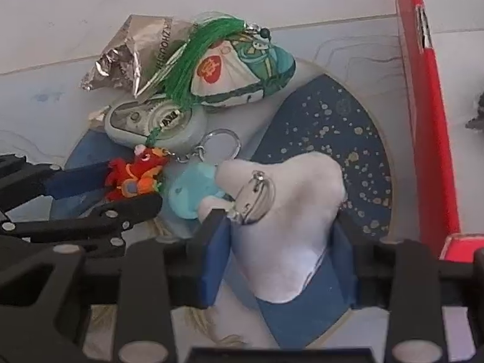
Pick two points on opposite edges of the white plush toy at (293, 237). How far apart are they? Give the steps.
Actual size ≈ 4.0 cm
Opposite edges: (275, 165), (305, 285)
Apparent size = √((305 − 275)² + (285 − 165)²) = 124 px
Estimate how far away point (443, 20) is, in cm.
32.5
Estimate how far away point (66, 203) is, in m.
0.315
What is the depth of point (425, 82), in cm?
19.7
